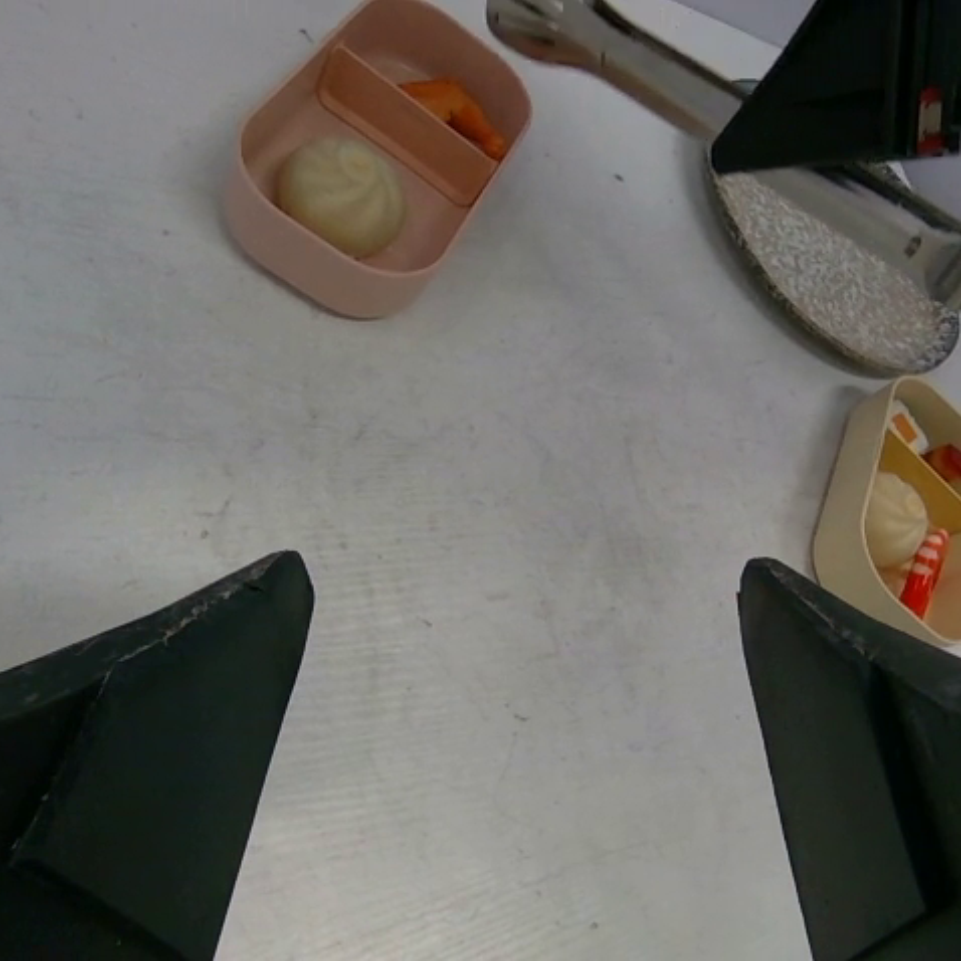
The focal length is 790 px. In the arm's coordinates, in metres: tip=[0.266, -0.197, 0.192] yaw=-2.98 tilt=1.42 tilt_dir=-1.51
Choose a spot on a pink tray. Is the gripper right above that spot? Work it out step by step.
Pink tray: pixel (395, 41)
Where the gripper would land: (272, 736)
Gap right in the picture ~ -0.006 m, after correcting for the viewing angle (in raw pixels, the point is right of the landing spot)
Gap up in the picture ~ 0.359 m
Picture right, in the arm's axes = (cos(yaw), sin(yaw)) = (cos(-2.98), sin(-2.98)) = (-0.987, -0.161)
Picture up, in the arm's axes = (-sin(yaw), cos(yaw)) = (0.161, -0.987)
Move = gap right * picture right + gap up * picture up = -0.006 * (-0.987, -0.161) + 0.359 * (0.161, -0.987) = (0.064, -0.353) m
New position = tip + move = (0.266, -0.197) + (0.064, -0.353) = (0.330, -0.550) m
Distance to move = sqrt(0.064**2 + (-0.353)**2) = 0.359 m
Lined up (within 0.02 m)? 0.359 >= 0.02, so no
